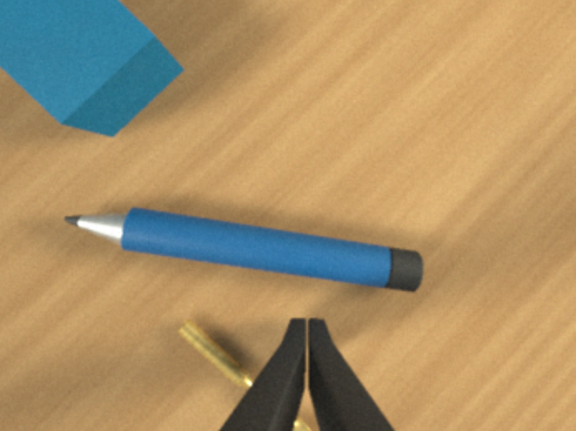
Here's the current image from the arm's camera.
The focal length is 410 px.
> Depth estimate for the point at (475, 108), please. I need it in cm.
15.0 cm
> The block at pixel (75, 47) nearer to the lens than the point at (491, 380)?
yes
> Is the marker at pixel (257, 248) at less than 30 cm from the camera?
yes
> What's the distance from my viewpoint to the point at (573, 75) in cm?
14.9 cm
